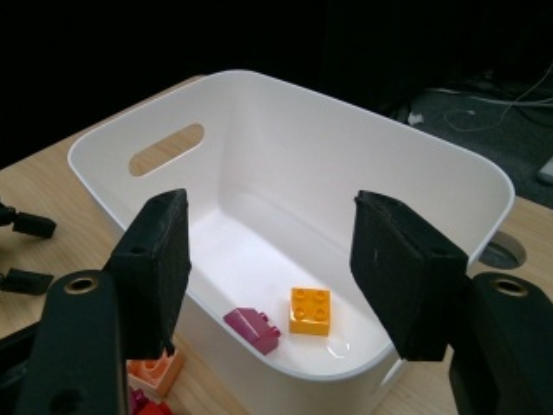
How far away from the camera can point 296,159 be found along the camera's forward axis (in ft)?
1.17

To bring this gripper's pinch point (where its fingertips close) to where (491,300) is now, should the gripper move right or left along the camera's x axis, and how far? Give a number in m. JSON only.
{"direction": "right", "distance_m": 0.038}

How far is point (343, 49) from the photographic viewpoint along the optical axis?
151.5cm

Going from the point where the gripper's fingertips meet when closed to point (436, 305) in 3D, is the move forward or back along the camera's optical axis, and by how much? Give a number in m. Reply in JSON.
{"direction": "back", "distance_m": 0.036}

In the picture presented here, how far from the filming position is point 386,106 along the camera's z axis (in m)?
1.65

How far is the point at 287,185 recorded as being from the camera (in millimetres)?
383

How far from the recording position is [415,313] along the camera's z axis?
0.254 ft

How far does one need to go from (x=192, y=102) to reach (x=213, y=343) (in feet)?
0.72

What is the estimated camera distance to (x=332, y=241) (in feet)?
1.21

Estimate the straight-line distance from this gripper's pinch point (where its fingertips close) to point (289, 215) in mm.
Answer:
285

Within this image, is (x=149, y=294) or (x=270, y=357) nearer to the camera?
(x=149, y=294)

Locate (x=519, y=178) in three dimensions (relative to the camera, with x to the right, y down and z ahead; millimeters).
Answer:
(836, -99, 1377)

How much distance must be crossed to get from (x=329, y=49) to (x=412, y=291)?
1.61 meters

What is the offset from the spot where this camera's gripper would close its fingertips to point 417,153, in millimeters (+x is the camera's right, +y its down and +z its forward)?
(95, -43, 148)

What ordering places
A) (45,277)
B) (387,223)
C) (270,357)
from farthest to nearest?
(45,277), (270,357), (387,223)

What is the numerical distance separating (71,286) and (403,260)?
0.07 metres

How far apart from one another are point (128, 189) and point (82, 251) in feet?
0.39

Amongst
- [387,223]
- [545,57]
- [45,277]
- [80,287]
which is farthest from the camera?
[545,57]

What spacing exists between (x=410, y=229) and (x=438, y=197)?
0.20 m

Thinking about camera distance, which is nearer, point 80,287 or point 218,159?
point 80,287

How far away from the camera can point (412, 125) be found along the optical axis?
1655 millimetres

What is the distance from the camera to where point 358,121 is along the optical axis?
284mm

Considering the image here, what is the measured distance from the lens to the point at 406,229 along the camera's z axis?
3.31 inches

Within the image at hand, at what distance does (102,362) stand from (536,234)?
430 millimetres

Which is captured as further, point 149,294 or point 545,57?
point 545,57

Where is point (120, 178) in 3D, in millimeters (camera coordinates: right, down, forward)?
(-136, -25, 314)

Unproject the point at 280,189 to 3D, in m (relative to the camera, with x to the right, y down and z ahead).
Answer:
(0.004, -0.019, 0.394)
